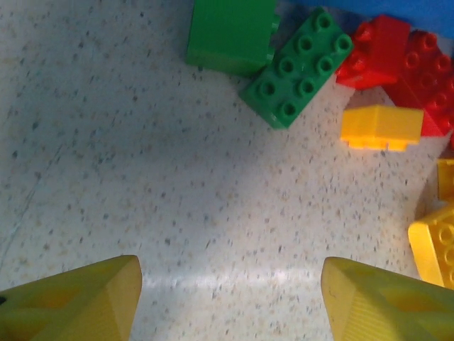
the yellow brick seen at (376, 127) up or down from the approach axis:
Up
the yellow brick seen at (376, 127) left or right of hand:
Right
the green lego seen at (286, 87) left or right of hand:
Right
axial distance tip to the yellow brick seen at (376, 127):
8.1 cm
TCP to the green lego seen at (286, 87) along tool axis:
8.9 cm
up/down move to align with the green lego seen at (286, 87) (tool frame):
4.4 cm up
